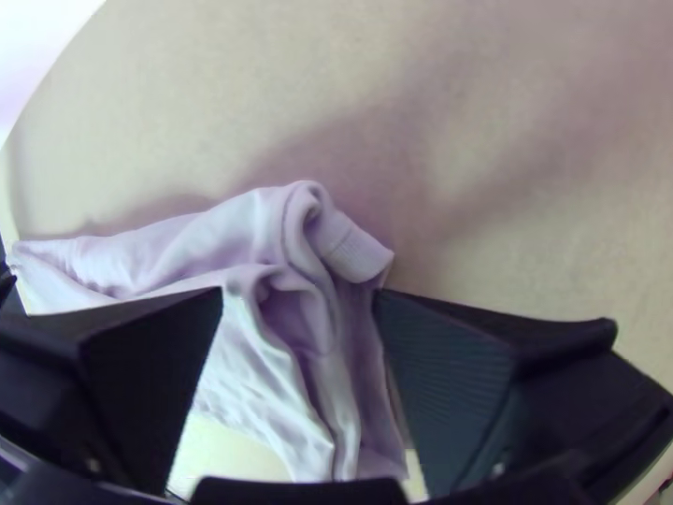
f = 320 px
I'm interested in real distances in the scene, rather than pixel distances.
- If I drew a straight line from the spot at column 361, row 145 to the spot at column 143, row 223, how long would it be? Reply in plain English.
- The 3D distance between the spot at column 361, row 145 and the spot at column 143, row 223 comes to 15.5 centimeters.
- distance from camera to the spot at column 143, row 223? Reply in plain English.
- The camera is separated from the spot at column 143, row 223 by 18.7 centimeters.
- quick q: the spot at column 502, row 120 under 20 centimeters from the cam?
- Yes.
